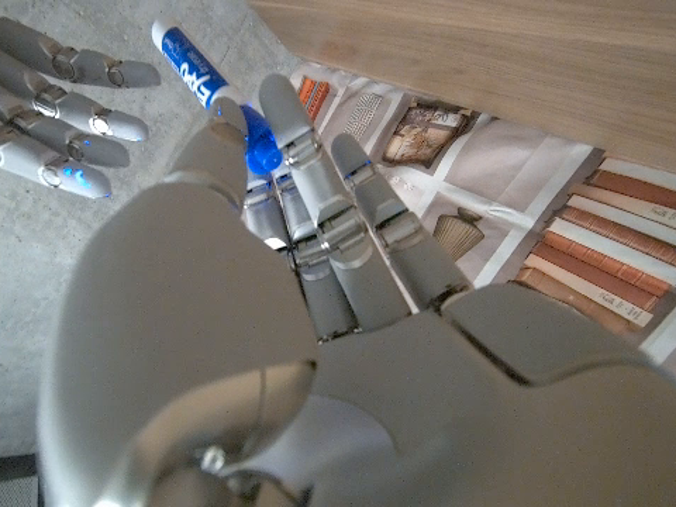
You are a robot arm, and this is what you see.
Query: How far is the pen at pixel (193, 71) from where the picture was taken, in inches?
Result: 5.8
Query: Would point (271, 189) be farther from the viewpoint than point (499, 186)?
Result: no
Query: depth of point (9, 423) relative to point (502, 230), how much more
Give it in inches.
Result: 15.5
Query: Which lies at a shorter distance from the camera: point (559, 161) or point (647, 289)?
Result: point (647, 289)
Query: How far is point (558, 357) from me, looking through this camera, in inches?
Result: 2.4
